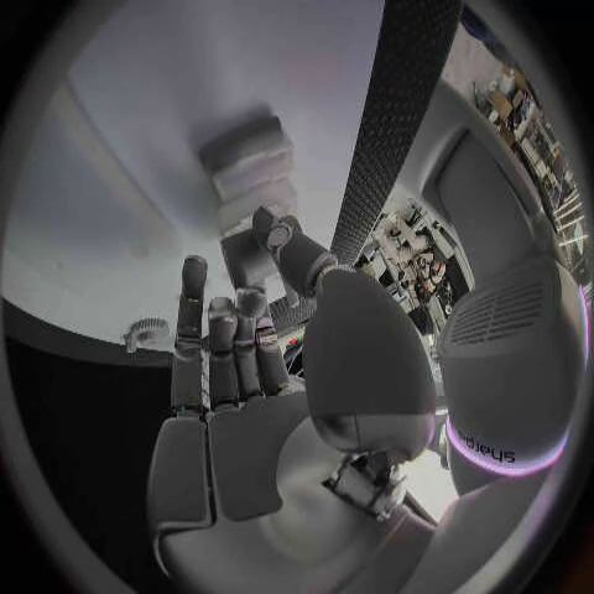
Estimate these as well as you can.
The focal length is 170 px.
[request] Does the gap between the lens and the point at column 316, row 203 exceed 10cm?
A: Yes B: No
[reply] A
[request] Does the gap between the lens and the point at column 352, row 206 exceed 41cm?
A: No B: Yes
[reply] A
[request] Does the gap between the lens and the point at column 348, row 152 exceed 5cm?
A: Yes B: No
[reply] A
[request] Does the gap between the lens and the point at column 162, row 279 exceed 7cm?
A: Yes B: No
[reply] A
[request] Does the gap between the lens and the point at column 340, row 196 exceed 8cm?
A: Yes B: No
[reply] A
